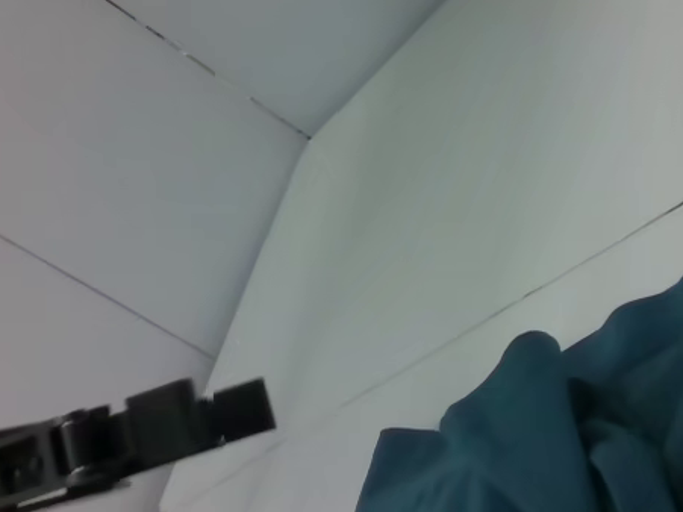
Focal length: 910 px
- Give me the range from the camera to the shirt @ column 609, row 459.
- Its depth is about 14.3 inches.
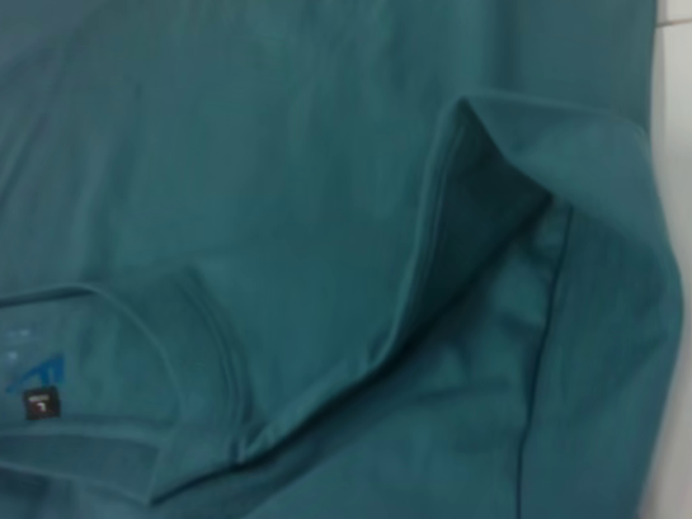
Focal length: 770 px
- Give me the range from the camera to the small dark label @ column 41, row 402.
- Its depth is about 13.4 inches.
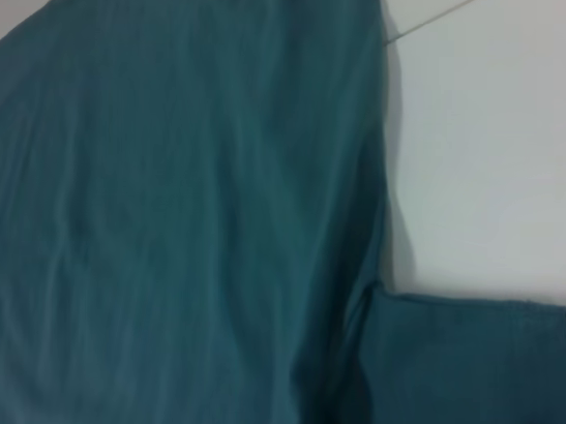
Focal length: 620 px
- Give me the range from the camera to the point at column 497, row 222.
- Its depth is about 10.0 inches.
